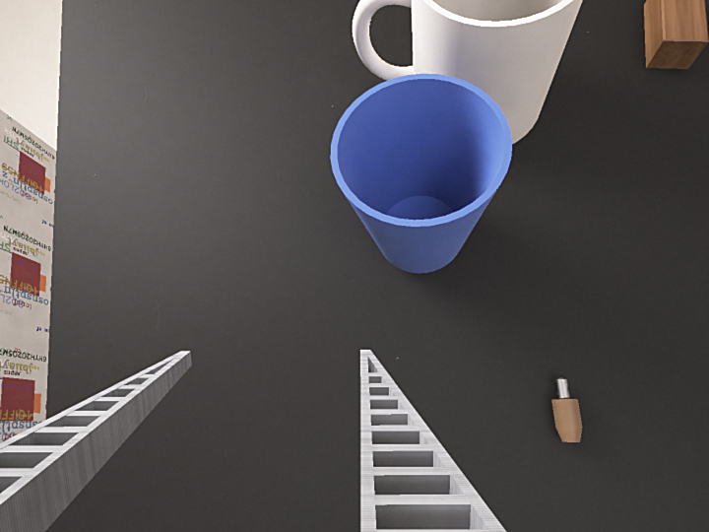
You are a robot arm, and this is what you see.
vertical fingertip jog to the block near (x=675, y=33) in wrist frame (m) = 0.161 up
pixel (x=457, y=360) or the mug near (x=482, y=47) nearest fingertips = pixel (x=457, y=360)
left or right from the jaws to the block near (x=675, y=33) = right
